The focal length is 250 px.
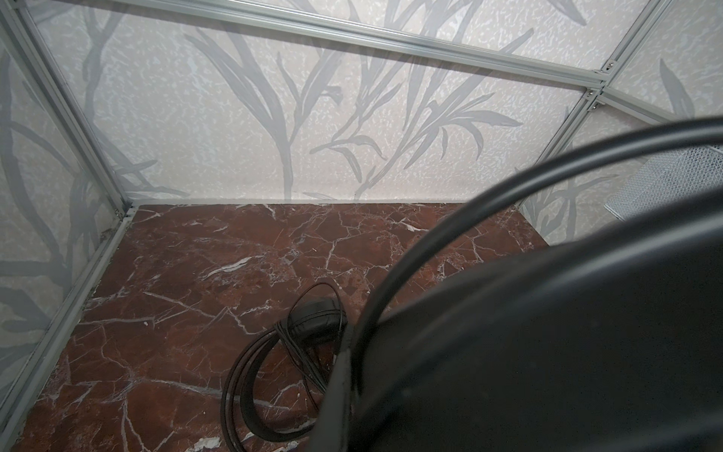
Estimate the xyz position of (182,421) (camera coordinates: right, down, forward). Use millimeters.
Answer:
(-252, 261, 359)

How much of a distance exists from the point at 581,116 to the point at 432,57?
51.9cm

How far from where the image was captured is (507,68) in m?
0.583

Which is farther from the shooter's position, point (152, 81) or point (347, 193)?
point (347, 193)

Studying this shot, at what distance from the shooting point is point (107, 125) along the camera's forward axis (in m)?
0.516

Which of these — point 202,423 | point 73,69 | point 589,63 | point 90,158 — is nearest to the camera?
point 202,423

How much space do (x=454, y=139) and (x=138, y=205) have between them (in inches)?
33.16

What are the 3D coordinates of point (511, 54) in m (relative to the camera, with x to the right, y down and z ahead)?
(0.359, -0.378, 0.600)

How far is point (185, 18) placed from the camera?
0.437m

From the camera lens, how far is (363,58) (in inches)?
21.32

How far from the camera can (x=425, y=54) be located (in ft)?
1.738

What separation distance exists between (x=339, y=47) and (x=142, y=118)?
1.412ft

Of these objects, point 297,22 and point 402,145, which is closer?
point 297,22

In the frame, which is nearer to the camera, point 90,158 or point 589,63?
point 90,158

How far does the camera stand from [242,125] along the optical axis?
1.898 feet

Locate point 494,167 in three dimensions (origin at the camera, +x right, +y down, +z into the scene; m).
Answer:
(0.443, -0.178, 0.833)

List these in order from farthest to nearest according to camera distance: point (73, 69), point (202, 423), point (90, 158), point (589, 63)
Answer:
point (589, 63), point (90, 158), point (73, 69), point (202, 423)

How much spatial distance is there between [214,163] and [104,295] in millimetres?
324

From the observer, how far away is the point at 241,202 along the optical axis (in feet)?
2.196

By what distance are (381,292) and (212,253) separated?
1.885ft

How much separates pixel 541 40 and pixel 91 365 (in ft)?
3.448

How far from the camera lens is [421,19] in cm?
51.8

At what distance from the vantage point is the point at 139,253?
52.0 centimetres
